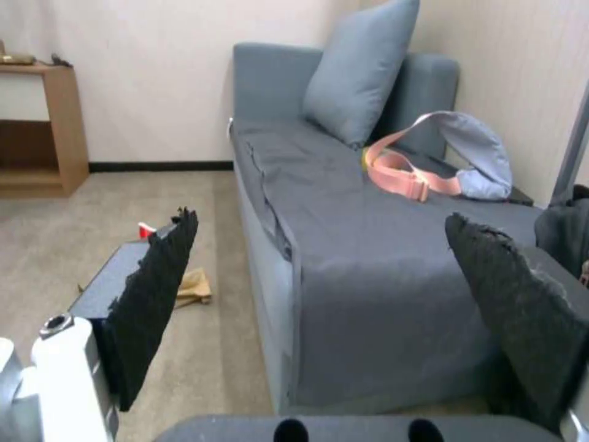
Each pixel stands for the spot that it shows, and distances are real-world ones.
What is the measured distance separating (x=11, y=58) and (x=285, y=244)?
154.5cm

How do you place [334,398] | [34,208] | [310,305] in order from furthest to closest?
[34,208] → [334,398] → [310,305]

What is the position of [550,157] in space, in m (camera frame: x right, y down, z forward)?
(0.684, -0.129, 0.804)

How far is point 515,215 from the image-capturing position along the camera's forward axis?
0.754m

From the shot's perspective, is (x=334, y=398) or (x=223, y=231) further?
(x=223, y=231)

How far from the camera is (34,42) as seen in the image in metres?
1.511

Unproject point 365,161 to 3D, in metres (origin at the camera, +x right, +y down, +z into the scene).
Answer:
(0.208, -0.133, 0.893)

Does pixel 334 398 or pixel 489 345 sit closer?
pixel 334 398

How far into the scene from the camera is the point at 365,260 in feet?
1.701

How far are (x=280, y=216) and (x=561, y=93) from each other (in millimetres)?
777

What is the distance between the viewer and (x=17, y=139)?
1.532m

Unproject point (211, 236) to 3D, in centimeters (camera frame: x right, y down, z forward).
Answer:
(-35.6, 4.9, 126.4)

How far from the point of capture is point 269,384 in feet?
2.294

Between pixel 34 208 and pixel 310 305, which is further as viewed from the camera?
pixel 34 208

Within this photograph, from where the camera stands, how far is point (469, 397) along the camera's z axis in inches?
26.37

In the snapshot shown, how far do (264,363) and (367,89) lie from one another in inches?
33.85

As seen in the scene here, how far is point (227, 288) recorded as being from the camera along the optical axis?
997 millimetres

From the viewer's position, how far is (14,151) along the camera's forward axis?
1.540m

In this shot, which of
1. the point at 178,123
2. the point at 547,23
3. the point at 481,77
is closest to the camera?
the point at 547,23

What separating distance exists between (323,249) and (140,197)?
1.277 metres

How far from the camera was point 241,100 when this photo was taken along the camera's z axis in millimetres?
1699

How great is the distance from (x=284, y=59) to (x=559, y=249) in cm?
146.9

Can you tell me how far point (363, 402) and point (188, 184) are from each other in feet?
4.611
